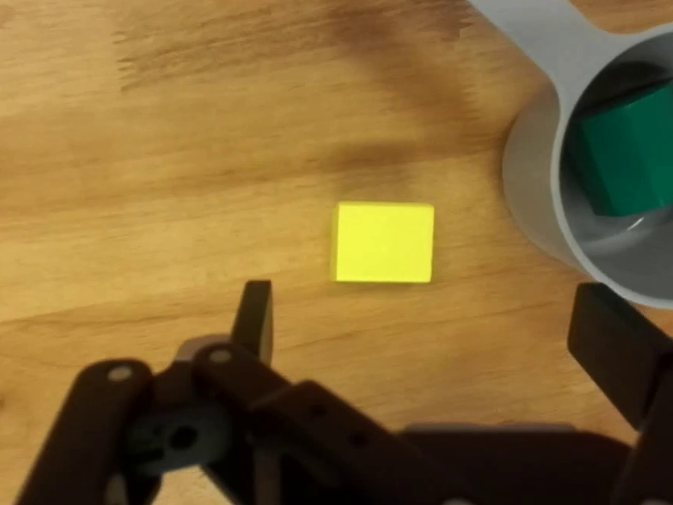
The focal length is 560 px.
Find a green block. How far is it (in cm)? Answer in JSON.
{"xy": [635, 148], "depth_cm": 18.6}
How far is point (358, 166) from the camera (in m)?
0.220
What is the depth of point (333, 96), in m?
0.216
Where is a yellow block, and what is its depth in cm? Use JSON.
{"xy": [383, 230], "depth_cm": 19.5}
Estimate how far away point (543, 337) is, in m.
0.234
